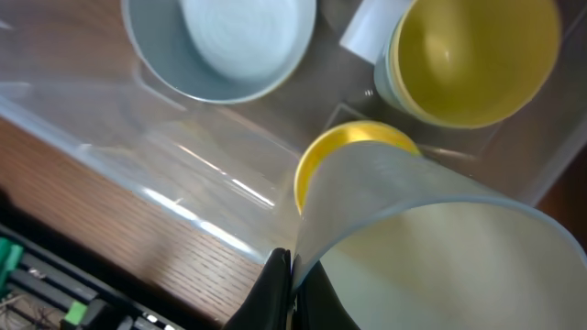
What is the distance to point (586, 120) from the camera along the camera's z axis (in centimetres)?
24.9

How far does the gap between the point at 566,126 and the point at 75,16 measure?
1.430 ft

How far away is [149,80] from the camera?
26.6cm

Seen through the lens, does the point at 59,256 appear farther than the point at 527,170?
Yes

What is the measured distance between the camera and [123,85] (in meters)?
0.27

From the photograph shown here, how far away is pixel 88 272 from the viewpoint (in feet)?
0.96

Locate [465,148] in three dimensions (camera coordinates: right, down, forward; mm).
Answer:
(153, -13, 259)

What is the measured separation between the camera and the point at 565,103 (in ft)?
0.81

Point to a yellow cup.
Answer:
(320, 157)

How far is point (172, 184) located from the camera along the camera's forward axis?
283 mm

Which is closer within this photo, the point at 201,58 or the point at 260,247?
the point at 201,58

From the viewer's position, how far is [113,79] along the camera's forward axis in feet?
0.88

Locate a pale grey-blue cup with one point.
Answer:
[440,247]

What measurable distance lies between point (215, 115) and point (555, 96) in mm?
291

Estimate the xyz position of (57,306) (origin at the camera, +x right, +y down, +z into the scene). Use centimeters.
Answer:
(-23.6, 14.5, 29.8)

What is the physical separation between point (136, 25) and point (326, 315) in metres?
0.22

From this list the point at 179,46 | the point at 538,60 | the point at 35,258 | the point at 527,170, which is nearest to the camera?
the point at 538,60

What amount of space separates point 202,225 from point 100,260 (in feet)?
0.39

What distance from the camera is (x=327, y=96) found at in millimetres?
258
